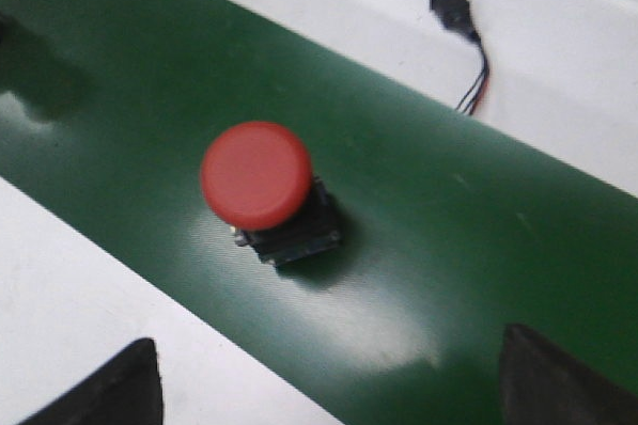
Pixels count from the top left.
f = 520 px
[INFO] required vertical TCP shift to the small black plug at pixel (450, 5), wrist frame: Up 9 cm.
[INFO] required lateral move for the small black plug at pixel (450, 5): Right.
[INFO] Camera frame vertical offset sign from the tool axis for the red button: Up.
[INFO] lateral correction for the red button: Left.
